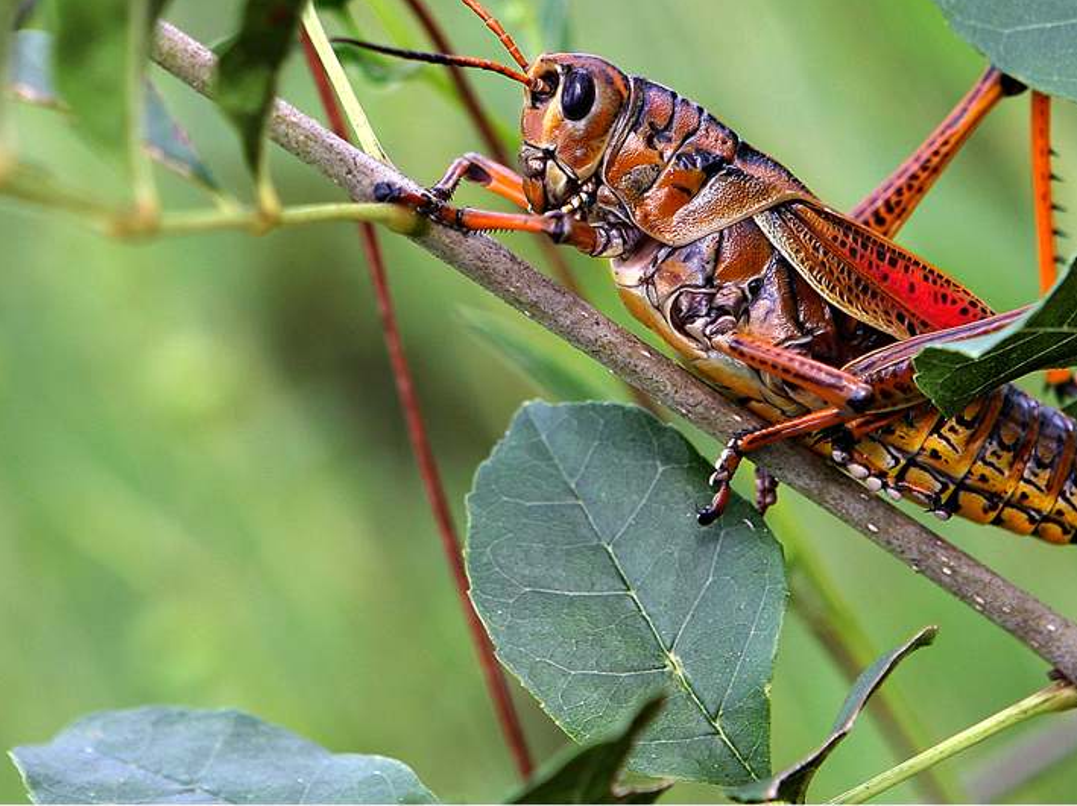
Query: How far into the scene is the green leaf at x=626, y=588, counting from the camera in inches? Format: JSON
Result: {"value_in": 3.3}
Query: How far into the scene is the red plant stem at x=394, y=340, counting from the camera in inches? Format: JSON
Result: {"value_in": 3.9}
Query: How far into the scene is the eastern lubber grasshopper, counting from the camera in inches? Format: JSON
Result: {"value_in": 4.6}
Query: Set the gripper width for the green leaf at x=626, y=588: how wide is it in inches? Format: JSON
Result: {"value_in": 0.7}
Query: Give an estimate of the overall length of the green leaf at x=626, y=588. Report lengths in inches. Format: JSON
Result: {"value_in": 1.1}
